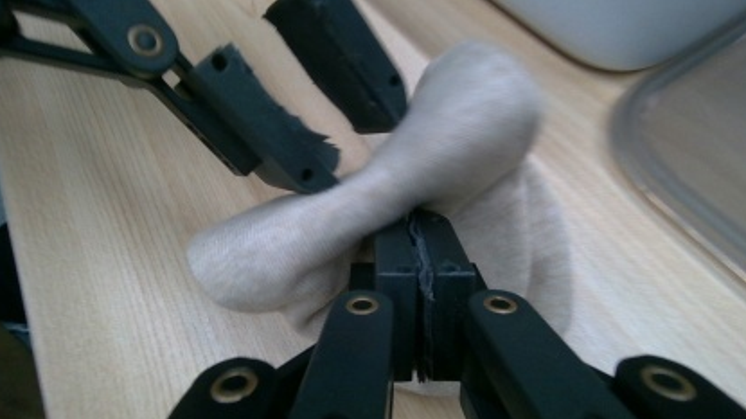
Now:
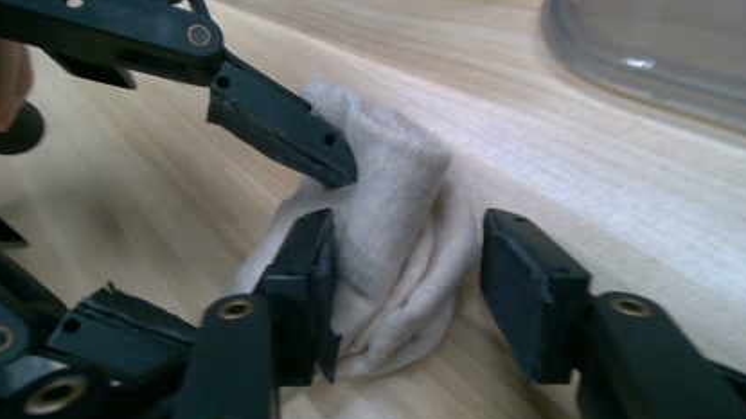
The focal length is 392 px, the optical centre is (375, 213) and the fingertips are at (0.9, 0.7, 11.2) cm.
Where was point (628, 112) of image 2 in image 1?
[654, 224]
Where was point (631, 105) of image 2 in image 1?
[659, 219]
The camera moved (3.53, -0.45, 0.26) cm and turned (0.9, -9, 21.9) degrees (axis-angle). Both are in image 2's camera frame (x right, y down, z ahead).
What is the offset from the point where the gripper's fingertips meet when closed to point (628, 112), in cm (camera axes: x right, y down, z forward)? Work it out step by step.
In image 1: (654, 224)
Lens distortion: small
Without the rotation = (654, 224) rotated by (-0.9, 9, -21.9) degrees = (739, 100)
Disparity in x = 739 − 628 = 111 px
Pixels from centre = 739 − 375 = 364 px
Depth = (focal length × move right − pixels from centre × move ahead) / disparity = (392 × 3.53 − 364 × 0.26) / 111 = (1383.76 − 94.64) / 111 = 1289.12 / 111 = 11.6 cm
Right of the camera = (x − centre x) × depth / focal length = (628 − 375) × 11.6 / 392 = 7.5 cm
Down from the camera = (y − centre y) × depth / focal length = (112 − 213) × 11.6 / 392 = -3.0 cm
From the fingertips = (right, down, depth) − fingertips = (7.5, -3.0, 11.6) − (0.9, 0.7, 11.2) = (6.6, -3.7, 0.4) cm
Between the fingers? no
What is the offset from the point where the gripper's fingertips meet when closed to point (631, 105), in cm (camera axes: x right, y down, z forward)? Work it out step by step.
In image 1: (659, 219)
Lens distortion: small
Without the rotation = (659, 219) rotated by (-0.9, 9, -21.9) degrees = (743, 92)
Disparity in x = 743 − 631 = 112 px
Pixels from centre = 743 − 375 = 368 px
Depth = (focal length × move right − pixels from centre × move ahead) / disparity = (392 × 3.53 − 368 × 0.26) / 112 = (1383.76 − 95.68) / 112 = 1288.08 / 112 = 11.5 cm
Right of the camera = (x − centre x) × depth / focal length = (631 − 375) × 11.5 / 392 = 7.5 cm
Down from the camera = (y − centre y) × depth / focal length = (105 − 213) × 11.5 / 392 = -3.2 cm
From the fingertips = (right, down, depth) − fingertips = (7.5, -3.2, 11.5) − (0.9, 0.7, 11.2) = (6.6, -3.9, 0.3) cm
Between the fingers? no
